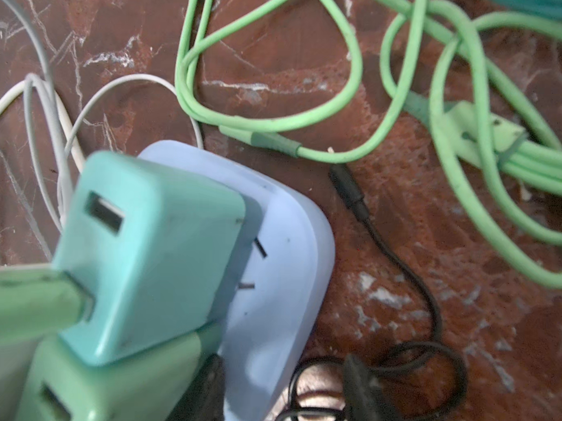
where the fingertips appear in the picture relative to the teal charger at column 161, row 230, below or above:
Below
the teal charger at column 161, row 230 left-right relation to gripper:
Left
